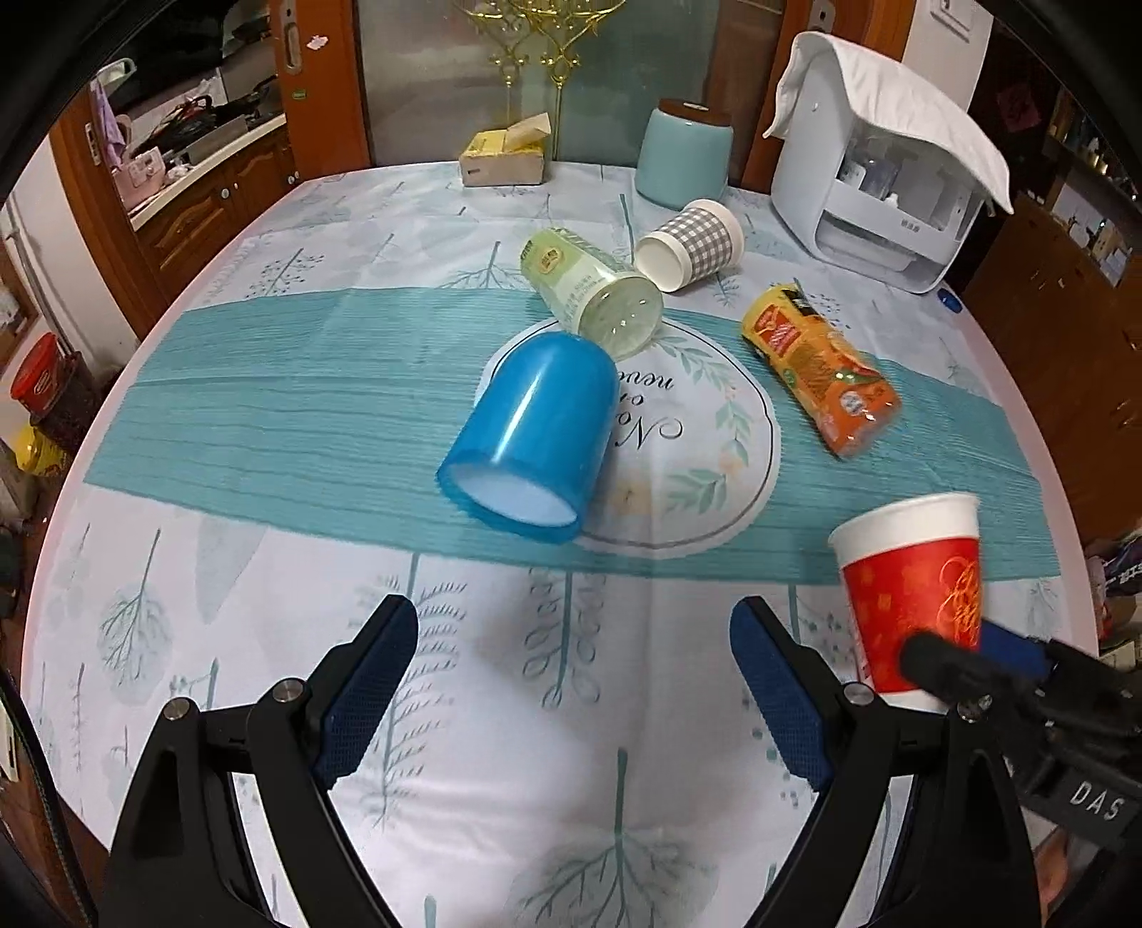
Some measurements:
In the real scene, the white appliance near [882, 204] and the tissue box near [485, 165] are separated by 47 centimetres, point to point.
Between the blue plastic cup and the tissue box, the greater distance from the camera belongs to the tissue box.
Measured across, the blue plastic cup comes to 7 centimetres.
Lengthwise, the blue plastic cup comes in at around 11 centimetres.
